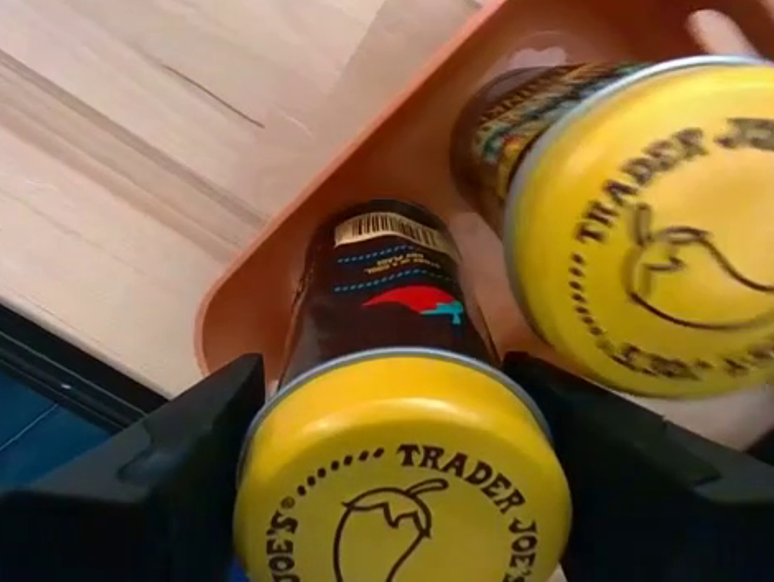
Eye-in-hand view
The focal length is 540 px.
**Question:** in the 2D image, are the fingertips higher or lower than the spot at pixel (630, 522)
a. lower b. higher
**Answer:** b

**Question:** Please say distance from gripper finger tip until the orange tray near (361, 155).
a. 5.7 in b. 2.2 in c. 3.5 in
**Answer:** c

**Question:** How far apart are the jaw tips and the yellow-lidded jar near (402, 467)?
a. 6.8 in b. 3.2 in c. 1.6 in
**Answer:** c

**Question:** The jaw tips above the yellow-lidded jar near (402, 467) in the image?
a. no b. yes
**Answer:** b

